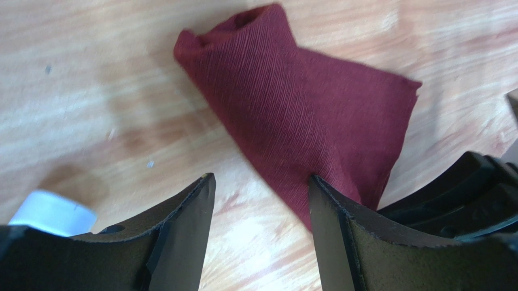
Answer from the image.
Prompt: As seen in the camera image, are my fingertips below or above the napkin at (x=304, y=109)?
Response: Below

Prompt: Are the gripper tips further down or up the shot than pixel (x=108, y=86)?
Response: Down

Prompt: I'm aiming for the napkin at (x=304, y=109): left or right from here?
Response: right

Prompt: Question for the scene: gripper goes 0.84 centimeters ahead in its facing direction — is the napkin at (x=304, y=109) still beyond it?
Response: Yes

